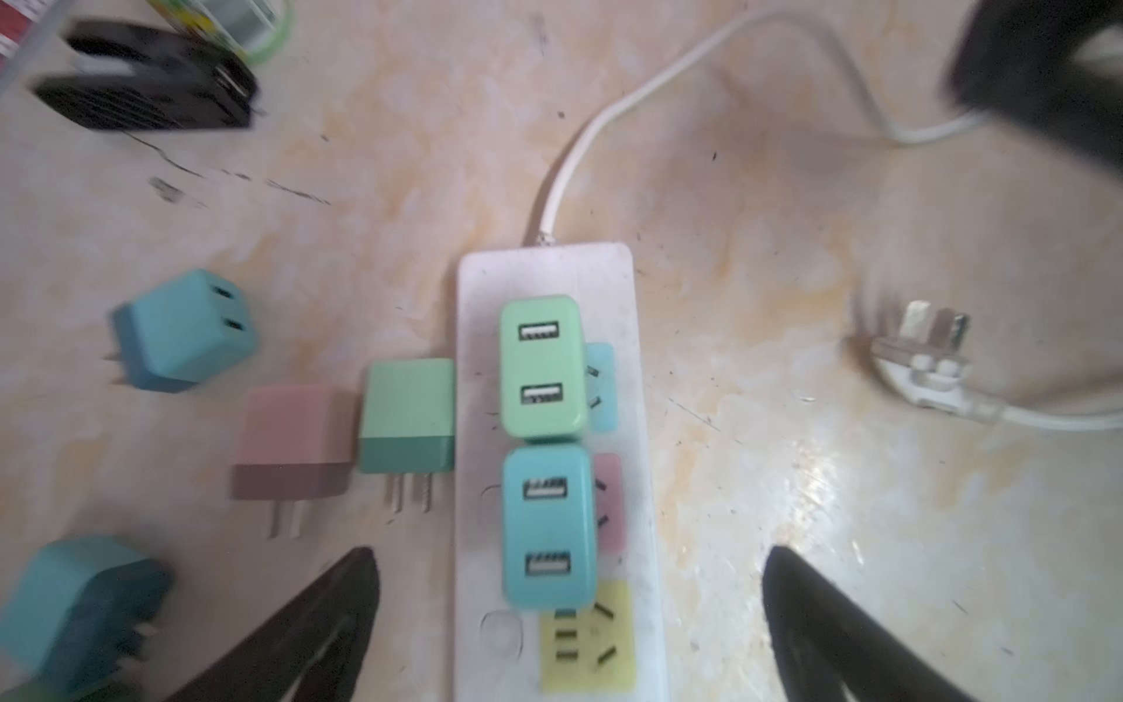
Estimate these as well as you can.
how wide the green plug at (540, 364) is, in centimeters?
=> 2.6 centimeters
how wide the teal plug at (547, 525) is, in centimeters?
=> 2.6 centimeters
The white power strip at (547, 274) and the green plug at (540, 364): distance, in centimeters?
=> 6.4 centimeters
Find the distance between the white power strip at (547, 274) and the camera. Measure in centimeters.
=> 17.1 centimeters
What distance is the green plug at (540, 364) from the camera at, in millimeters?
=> 117 millimeters
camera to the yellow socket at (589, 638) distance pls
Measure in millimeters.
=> 143 millimeters
